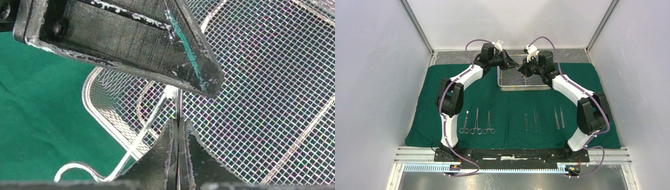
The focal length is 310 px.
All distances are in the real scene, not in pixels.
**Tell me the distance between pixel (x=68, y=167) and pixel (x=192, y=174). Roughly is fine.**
287 millimetres or so.

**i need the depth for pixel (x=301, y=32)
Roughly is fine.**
About 321 millimetres.

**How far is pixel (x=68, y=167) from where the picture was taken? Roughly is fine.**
Maybe 339 millimetres.

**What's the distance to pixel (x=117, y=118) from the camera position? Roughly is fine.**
Estimated at 327 millimetres.

